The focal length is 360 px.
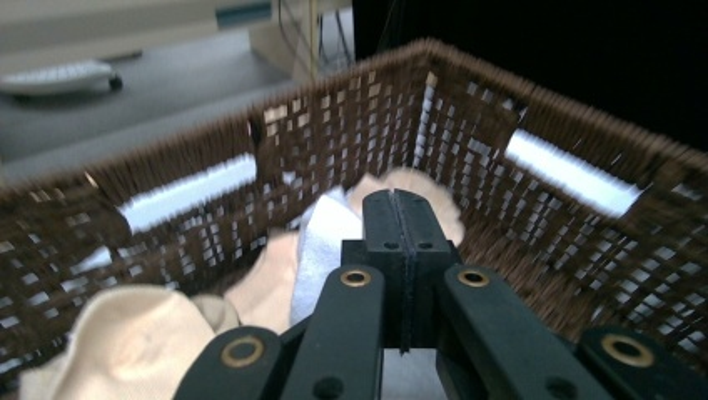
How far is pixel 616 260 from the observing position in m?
0.220

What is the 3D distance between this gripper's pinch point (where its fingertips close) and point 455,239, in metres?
0.152

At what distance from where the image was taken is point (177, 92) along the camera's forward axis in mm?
1612

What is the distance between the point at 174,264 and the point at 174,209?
0.037m

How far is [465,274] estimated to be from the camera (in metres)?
0.072

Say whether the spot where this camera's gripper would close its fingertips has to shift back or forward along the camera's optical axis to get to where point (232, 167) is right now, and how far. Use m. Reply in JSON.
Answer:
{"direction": "forward", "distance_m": 0.099}

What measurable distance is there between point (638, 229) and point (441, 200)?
0.129m

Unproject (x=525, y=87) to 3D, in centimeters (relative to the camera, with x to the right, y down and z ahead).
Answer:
(10.6, -7.0, 22.5)

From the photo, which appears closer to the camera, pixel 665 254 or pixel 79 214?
pixel 79 214

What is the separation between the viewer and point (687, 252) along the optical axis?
0.623 feet

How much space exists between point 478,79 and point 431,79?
0.133 feet

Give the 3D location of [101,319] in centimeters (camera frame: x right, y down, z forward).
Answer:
(-12.9, 6.1, 18.3)

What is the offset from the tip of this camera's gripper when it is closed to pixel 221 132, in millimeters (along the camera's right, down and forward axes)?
(-81, -44, 82)

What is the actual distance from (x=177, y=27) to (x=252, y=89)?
0.481m

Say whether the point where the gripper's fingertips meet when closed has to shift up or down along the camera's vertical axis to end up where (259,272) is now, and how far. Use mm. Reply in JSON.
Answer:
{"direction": "down", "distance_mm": 41}

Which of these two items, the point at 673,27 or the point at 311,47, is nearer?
the point at 673,27

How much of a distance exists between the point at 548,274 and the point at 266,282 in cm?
19.8

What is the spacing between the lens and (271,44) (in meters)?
1.779

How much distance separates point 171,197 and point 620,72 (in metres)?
1.152

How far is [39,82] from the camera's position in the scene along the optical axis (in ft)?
4.607

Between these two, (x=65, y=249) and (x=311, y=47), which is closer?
(x=65, y=249)

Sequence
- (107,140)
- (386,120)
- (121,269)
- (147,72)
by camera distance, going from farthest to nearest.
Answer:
(147,72), (107,140), (386,120), (121,269)

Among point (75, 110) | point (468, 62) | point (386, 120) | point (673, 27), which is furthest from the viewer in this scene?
point (75, 110)

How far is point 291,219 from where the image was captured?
26.3 centimetres

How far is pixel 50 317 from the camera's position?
18.5 centimetres

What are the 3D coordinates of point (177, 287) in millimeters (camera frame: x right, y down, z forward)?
(-112, 56, 229)

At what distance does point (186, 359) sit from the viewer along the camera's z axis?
19.0 centimetres
